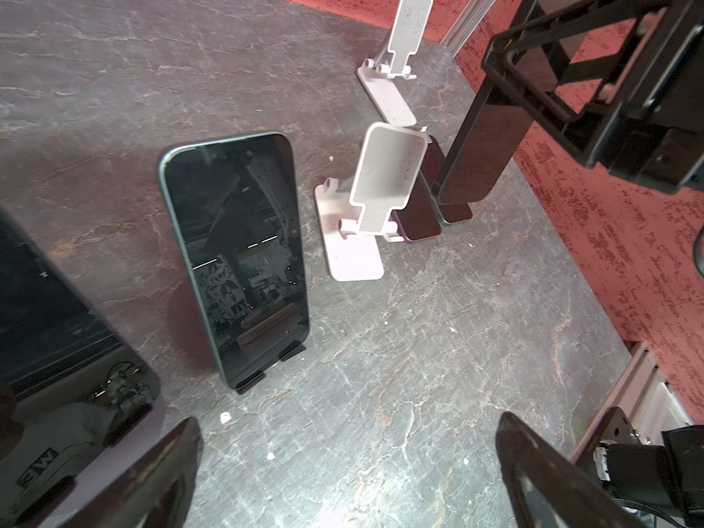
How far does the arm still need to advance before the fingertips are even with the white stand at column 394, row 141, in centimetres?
20.4 cm.

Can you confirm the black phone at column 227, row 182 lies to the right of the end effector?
No.

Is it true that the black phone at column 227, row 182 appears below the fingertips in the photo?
No.

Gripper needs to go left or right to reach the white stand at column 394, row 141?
Right.

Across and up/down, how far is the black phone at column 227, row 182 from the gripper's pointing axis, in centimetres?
Left 6.0 cm, then up 5.4 cm.

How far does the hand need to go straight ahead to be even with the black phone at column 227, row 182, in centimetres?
8.6 cm.

